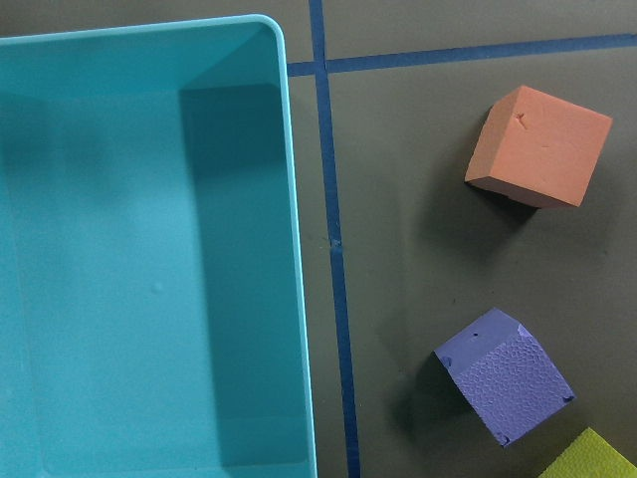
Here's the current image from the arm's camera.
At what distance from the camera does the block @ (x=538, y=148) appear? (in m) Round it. around 0.30 m
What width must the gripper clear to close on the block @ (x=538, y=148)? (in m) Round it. around 0.08 m
